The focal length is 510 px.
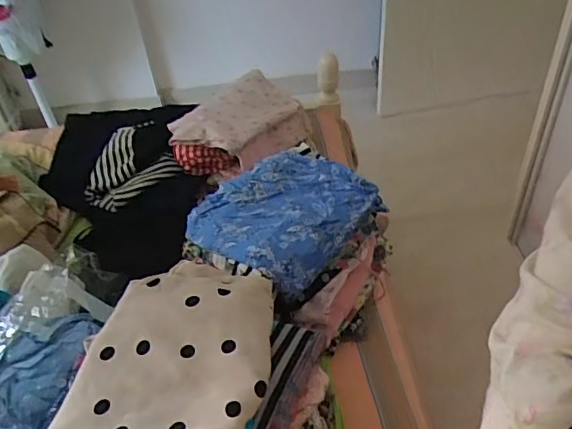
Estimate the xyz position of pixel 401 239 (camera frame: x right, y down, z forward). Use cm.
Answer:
(34.8, 7.4, 154.9)

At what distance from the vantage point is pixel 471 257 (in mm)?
1633

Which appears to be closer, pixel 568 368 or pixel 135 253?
pixel 568 368

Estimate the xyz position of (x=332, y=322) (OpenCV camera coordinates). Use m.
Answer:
(0.071, 0.166, 0.789)

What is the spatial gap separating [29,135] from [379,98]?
124.3 centimetres

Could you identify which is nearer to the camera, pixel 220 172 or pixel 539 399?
pixel 539 399

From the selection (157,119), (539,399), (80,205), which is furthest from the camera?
(157,119)

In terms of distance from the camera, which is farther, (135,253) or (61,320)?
(135,253)

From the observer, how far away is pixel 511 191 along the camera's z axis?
1657 mm

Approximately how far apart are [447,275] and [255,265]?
1.052 meters

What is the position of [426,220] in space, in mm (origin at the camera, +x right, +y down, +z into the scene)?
(435, 20, 1585)

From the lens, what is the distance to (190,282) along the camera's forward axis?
634 millimetres

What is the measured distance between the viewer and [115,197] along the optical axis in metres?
1.036

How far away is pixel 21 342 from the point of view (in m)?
0.700

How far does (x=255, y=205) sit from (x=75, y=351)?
12.98 inches

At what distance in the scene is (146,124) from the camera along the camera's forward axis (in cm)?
119.5

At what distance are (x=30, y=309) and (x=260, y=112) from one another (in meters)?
0.604

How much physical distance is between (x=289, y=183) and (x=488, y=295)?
1.069m

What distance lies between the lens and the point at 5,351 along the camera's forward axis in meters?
0.691

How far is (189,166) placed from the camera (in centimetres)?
108.0

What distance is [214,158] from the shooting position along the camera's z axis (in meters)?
1.074

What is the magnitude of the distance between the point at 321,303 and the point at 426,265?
88.0 centimetres

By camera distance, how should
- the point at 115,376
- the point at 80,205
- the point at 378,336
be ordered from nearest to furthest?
the point at 115,376 → the point at 378,336 → the point at 80,205
